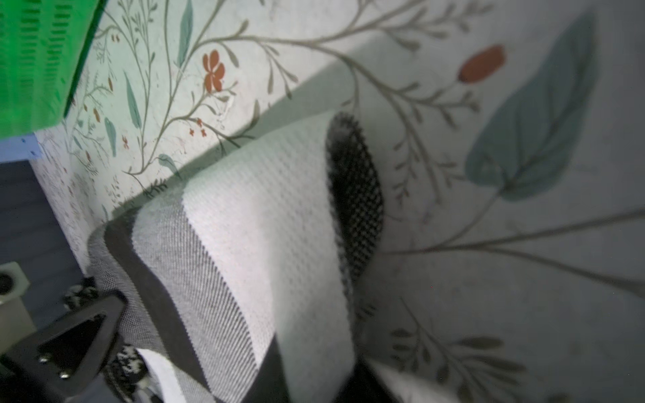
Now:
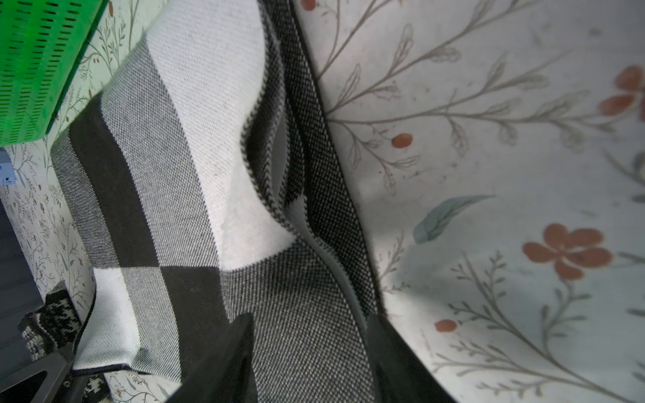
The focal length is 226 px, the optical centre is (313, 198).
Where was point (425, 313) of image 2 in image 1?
out of view
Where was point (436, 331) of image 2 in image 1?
out of view
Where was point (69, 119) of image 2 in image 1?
[87, 108]
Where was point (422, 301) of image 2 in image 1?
out of view
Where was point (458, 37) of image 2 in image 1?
out of view
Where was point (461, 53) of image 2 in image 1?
out of view
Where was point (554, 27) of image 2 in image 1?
out of view
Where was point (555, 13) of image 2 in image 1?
out of view
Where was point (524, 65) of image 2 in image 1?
out of view
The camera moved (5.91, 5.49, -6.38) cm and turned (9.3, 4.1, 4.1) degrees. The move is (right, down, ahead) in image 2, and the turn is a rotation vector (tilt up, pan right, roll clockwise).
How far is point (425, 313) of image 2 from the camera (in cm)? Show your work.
In image 1: out of view, so can't triangulate
Depth ≈ 10.9 cm
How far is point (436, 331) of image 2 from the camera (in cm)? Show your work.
In image 1: out of view, so can't triangulate
Depth ≈ 10.8 cm
